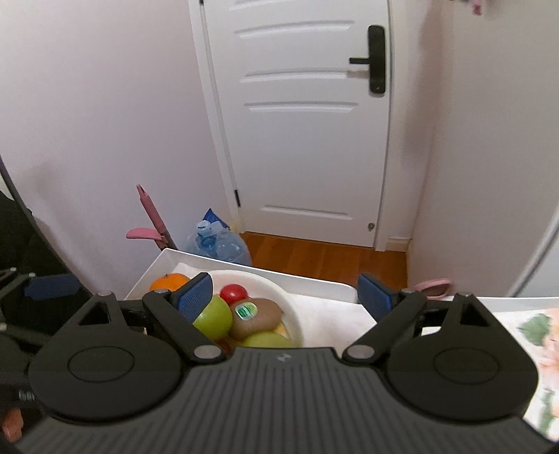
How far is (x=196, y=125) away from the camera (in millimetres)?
1100

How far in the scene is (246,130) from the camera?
1.179 m

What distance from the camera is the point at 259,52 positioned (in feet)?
3.063

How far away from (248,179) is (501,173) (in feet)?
3.799

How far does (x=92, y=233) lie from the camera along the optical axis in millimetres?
647

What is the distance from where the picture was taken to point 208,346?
59 mm

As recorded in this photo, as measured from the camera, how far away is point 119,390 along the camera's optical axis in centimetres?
3.7

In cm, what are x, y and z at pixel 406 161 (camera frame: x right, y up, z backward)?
(53.4, 23.0, -103.0)

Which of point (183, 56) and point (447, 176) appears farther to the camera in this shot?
point (183, 56)

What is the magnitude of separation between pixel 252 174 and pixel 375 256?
785 mm

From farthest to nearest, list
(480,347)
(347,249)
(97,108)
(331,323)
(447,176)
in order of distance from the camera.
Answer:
(347,249) > (447,176) > (97,108) > (331,323) > (480,347)

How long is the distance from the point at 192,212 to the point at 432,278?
3.445ft

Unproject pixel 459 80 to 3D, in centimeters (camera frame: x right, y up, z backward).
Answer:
(52.2, 39.8, -56.5)

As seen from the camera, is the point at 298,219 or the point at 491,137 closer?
the point at 491,137

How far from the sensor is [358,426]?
34 millimetres

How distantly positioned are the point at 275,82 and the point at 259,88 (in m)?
0.080

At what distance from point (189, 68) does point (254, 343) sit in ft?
3.700

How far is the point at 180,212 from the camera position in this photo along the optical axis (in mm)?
1083

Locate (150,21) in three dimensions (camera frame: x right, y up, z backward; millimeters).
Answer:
(-492, 714, -668)

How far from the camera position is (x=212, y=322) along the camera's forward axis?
227mm

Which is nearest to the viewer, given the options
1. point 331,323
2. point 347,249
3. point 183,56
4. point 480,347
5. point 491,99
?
point 480,347

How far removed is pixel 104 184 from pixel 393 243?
1.348 meters

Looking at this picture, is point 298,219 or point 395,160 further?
point 298,219
